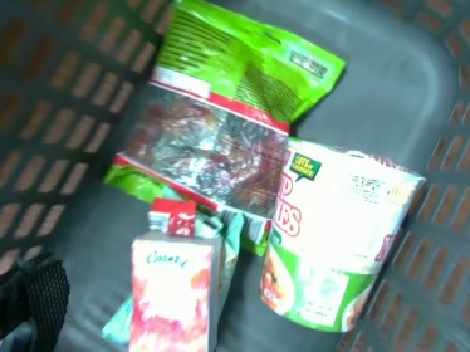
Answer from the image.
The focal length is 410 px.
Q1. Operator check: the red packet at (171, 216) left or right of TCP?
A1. Left.

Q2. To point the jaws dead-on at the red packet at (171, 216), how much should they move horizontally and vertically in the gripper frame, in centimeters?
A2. 6.4 centimeters to the left, 9.4 centimeters down.

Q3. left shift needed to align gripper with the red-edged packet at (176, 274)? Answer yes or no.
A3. Yes.

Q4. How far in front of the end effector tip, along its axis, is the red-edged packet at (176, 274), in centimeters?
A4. 10.6 centimeters.

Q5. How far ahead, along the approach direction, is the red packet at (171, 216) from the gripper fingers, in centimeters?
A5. 14.0 centimeters.

